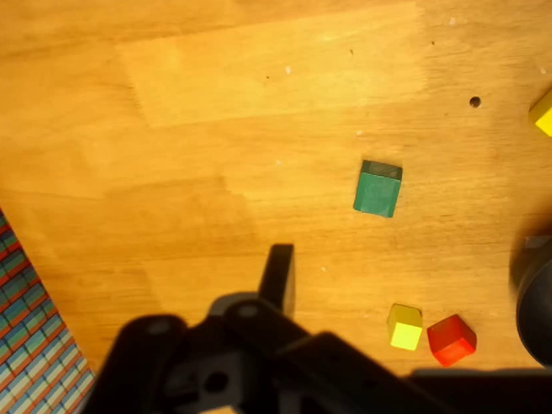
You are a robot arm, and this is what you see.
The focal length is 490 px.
### Suppose the wrist-camera picture is spun 180 degrees. Of the green block at (x=380, y=178) or the red block at (x=450, y=334), which ends up closer to the image's bottom?
The green block.

### If this photo were flipped left to right, which half would the green block at (x=380, y=178) appear in, right or left?
Left.

